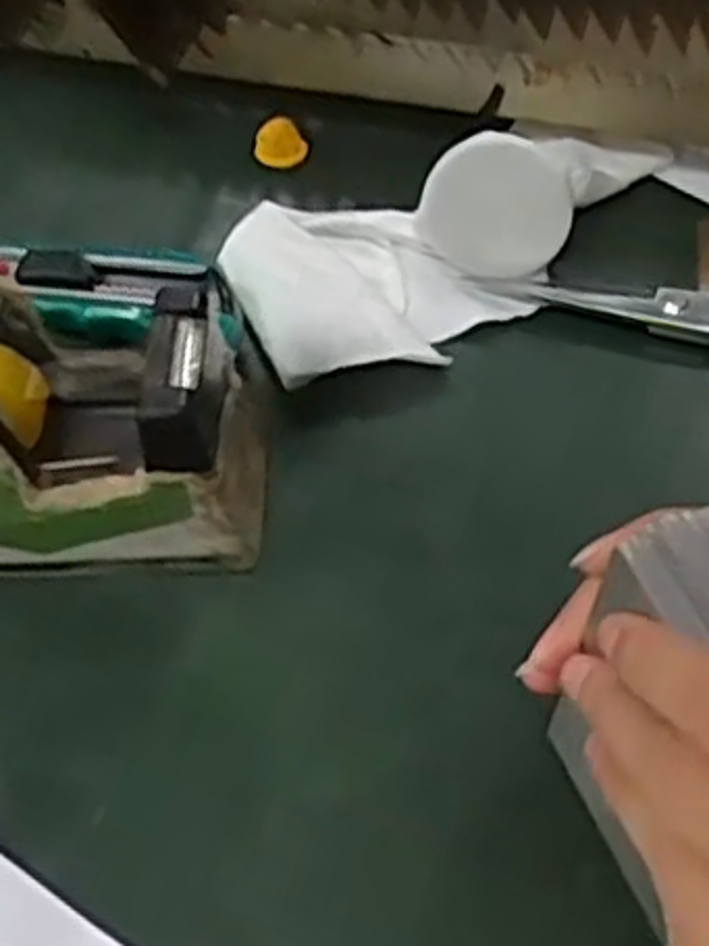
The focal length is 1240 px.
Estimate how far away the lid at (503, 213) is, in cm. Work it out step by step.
Edges: (415, 211), (575, 211)
Real span ~ 5.8 cm
Span in pixels = 575 - 415 = 160 px
Depth = focal length * real span / span in pixels = 1240 * 5.8 / 160 = 45.0 cm
